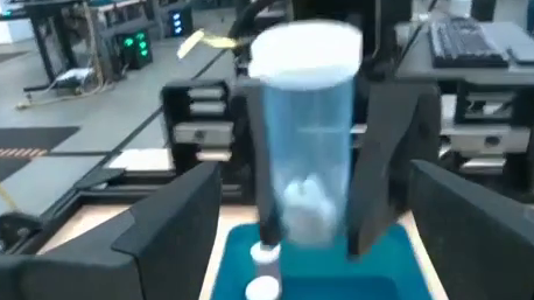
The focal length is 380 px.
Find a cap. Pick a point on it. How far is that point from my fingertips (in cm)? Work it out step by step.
Where the fingertips would meet: pixel (316, 179), depth ~ 11.0 cm
Cap: pixel (264, 288), depth ~ 32.9 cm
Forward = object depth - fingertip depth = 32.9 - 11.0 = 21.9 cm
Right of the fingertips ~ -2.6 cm
Down from the fingertips ~ 13.4 cm
Straight-line distance = sqrt(forward**2 + right**2 + down**2) = sqrt(21.9**2 + (-2.6)**2 + 13.4**2) = 25.8 cm
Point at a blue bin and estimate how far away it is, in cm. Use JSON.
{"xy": [370, 288], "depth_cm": 39.4}
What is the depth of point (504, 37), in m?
1.001
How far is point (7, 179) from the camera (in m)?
2.424
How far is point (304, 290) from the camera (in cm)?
40.1
